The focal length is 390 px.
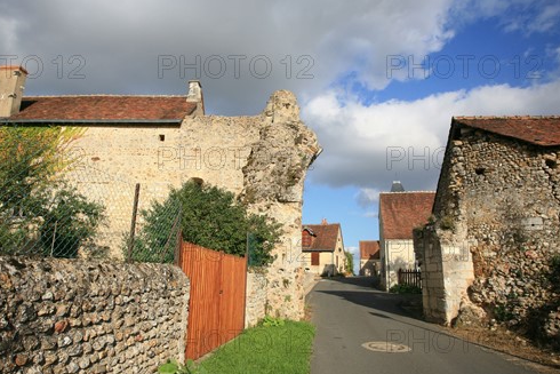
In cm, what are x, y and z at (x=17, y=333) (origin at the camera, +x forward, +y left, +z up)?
(298, 202, -113)

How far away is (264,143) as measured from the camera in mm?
15424

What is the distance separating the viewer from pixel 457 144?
43.1 ft

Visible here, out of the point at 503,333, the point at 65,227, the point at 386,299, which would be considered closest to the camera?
the point at 65,227

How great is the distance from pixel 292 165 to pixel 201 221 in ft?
13.5

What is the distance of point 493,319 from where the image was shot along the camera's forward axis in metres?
11.4

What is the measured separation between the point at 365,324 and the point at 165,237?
8.66 metres

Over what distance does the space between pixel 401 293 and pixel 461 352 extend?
52.9 ft

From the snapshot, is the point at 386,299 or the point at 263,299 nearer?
the point at 263,299

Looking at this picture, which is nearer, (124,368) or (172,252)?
(124,368)

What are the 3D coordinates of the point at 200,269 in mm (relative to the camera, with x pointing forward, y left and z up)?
(7528, 1531, -1583)

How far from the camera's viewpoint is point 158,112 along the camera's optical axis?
18815mm

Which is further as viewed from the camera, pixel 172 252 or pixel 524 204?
pixel 524 204

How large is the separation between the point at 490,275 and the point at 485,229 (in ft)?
4.48

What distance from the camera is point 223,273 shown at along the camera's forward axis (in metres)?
8.95

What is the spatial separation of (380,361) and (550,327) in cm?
481

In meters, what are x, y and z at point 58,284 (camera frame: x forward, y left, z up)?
(3.49, 1.99, -0.88)

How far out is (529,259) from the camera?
11144 millimetres

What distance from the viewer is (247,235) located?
12068 mm

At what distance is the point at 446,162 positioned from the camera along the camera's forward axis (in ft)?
46.7

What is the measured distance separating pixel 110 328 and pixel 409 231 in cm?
2787

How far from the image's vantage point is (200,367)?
5330 millimetres

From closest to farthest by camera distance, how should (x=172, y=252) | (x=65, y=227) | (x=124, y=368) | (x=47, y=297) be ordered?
(x=47, y=297) < (x=124, y=368) < (x=65, y=227) < (x=172, y=252)
